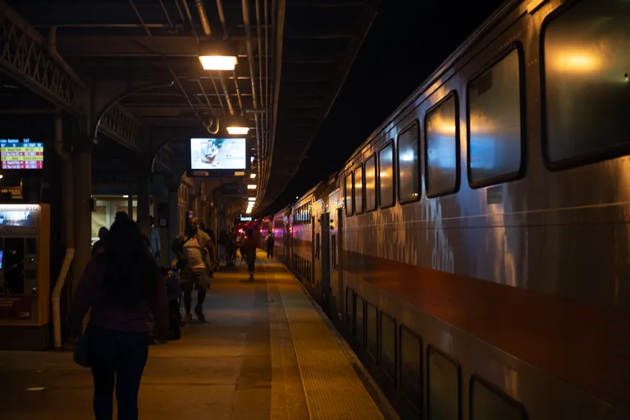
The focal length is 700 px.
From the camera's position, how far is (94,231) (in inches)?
935

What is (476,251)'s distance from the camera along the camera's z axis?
371cm

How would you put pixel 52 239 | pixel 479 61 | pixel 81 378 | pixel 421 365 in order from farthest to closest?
pixel 52 239
pixel 81 378
pixel 421 365
pixel 479 61

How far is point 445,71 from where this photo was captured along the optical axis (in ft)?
14.6

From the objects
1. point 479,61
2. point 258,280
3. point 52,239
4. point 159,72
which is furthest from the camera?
point 258,280

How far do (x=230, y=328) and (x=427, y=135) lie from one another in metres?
7.66

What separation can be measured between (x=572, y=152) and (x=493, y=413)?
4.61 ft

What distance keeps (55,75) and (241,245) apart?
23081 millimetres

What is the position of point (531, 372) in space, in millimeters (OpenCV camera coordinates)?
(876, 657, 2828)

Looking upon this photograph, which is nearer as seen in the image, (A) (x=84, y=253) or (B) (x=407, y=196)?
(B) (x=407, y=196)

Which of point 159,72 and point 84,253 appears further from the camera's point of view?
point 159,72

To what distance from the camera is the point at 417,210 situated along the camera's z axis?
17.1ft

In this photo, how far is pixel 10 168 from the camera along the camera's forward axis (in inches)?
413

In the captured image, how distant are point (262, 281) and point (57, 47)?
43.8ft

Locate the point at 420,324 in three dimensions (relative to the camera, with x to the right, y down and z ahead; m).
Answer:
(0.76, 0.82, 5.05)

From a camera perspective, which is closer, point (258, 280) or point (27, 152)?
point (27, 152)

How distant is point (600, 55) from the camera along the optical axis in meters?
2.40

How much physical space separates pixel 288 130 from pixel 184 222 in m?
10.7

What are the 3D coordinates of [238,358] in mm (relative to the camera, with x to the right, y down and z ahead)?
(-999, 1939, 9125)

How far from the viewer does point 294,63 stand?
10.3 meters

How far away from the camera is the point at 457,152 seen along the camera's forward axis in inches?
164

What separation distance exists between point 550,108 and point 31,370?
7.18m

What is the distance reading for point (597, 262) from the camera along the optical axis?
234 centimetres
